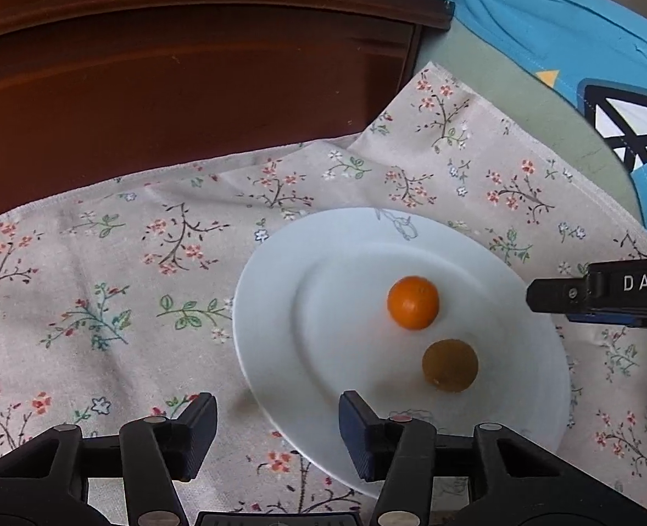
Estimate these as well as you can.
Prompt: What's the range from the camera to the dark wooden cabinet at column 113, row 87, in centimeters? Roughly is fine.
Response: Maybe 22 centimeters.

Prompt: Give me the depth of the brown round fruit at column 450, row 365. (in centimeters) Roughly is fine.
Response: Approximately 19 centimeters.

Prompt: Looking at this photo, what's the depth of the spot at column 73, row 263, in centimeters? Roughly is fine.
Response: 21 centimeters, roughly.

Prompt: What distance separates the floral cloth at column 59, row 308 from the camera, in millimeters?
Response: Approximately 189 millimeters.

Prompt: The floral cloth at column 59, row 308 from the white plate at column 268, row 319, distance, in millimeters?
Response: Estimated: 117 millimeters.

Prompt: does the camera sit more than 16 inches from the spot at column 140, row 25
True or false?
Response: False

